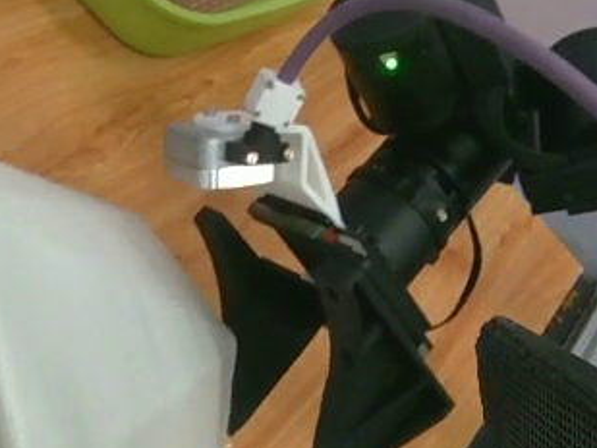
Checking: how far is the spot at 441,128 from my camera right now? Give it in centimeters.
About 40.3 centimeters from the camera.
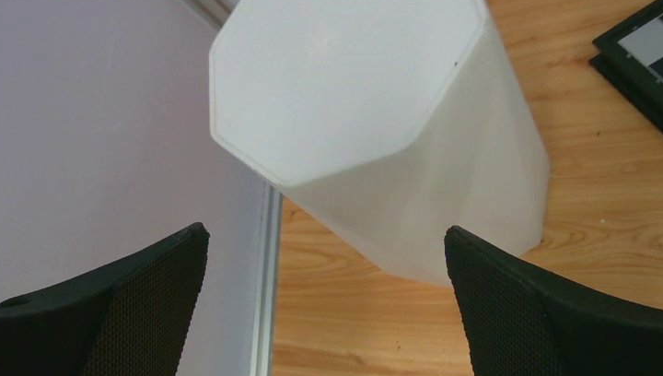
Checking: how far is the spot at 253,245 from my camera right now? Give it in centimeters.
About 54.5 centimeters from the camera.
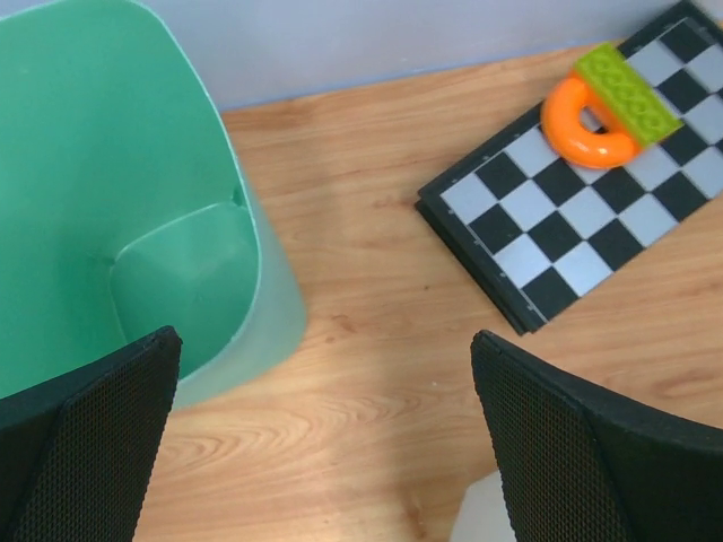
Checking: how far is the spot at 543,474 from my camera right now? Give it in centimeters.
About 10.2 centimeters from the camera.
